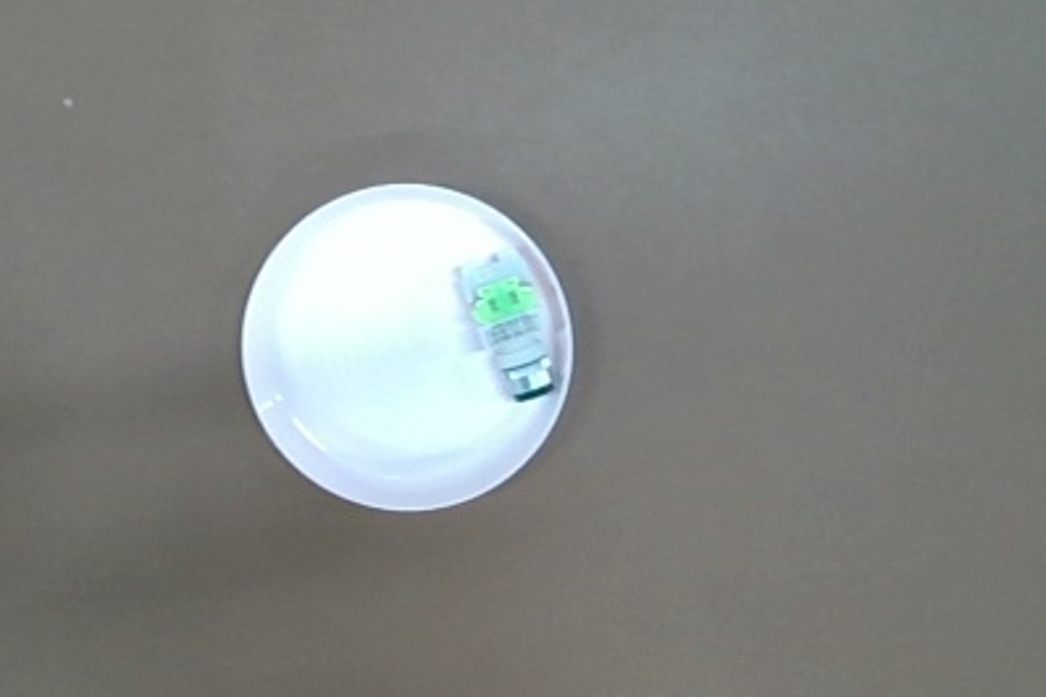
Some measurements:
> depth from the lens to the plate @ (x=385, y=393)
~588 millimetres
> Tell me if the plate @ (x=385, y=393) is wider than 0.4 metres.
No
